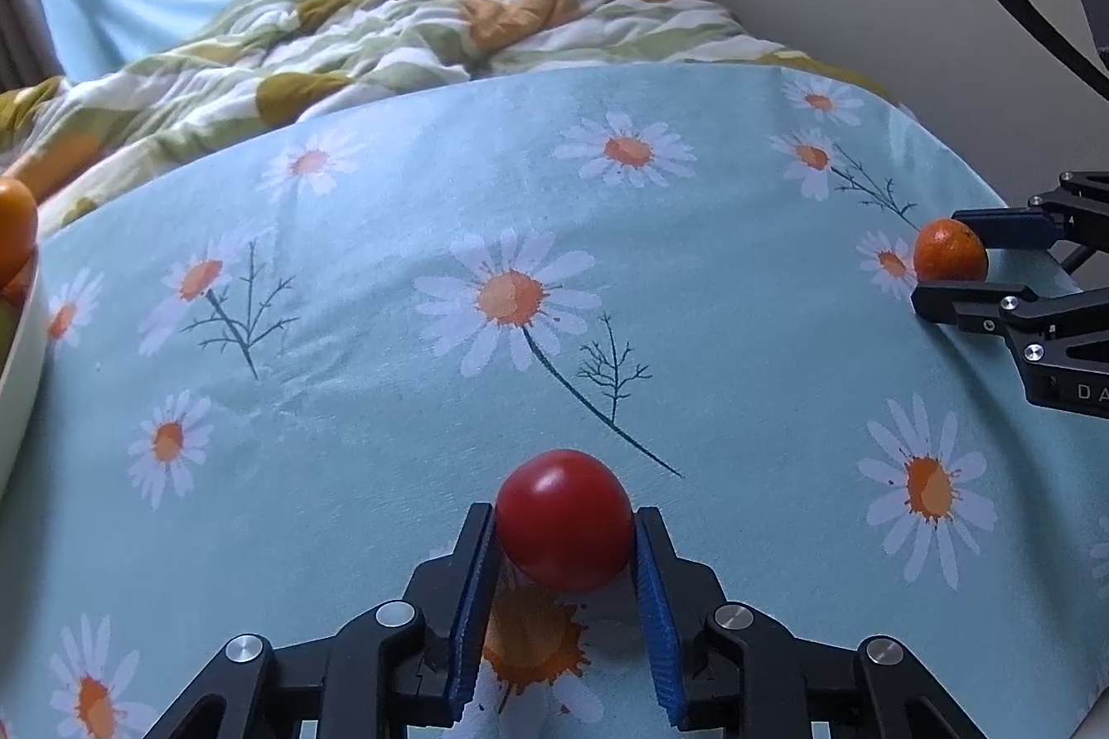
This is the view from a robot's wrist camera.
**What would you say the width of the red cherry tomato @ x=562, y=509 is in centimetres? Answer in JSON.**
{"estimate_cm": 3.2}

